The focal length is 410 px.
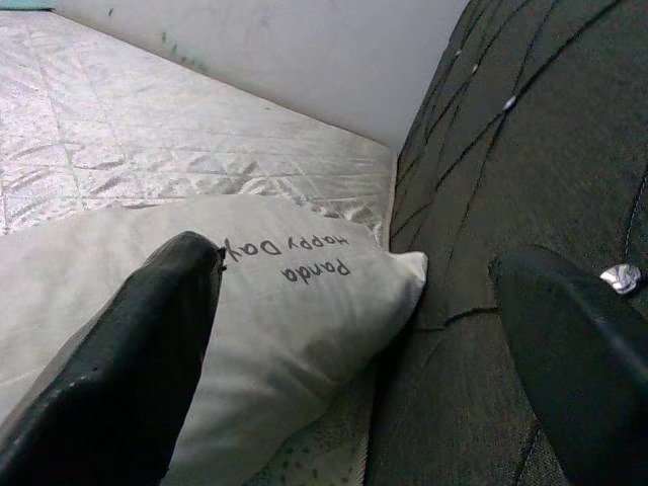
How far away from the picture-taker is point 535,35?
0.458 metres

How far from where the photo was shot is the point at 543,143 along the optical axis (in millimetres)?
334

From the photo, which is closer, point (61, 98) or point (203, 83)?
point (61, 98)

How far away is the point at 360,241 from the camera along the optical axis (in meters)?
0.514

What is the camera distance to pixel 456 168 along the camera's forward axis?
22.06 inches

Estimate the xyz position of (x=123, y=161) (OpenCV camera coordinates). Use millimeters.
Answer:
(-382, -146, 777)

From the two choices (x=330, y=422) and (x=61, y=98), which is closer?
(x=330, y=422)

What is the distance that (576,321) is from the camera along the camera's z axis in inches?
2.78

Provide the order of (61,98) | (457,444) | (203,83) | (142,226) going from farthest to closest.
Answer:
(203,83), (61,98), (142,226), (457,444)

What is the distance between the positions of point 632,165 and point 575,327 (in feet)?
0.658

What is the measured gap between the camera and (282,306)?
0.375 metres

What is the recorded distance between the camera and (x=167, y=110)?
1.018 metres

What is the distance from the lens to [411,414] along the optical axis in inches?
14.81

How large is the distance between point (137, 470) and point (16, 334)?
273 mm

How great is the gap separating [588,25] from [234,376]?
0.403 metres

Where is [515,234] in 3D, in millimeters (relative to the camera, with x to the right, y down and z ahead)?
(146, -4, 317)

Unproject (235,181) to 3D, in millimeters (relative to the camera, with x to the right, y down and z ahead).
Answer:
(-186, -118, 853)

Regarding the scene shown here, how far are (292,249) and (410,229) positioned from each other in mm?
311

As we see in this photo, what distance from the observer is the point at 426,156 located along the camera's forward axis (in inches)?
31.75

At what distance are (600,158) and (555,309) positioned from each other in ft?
0.732

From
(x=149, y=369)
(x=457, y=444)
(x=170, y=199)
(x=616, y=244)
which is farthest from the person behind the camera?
(x=170, y=199)

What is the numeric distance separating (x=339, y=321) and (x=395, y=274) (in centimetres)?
11.1

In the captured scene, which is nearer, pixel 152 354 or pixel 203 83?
pixel 152 354
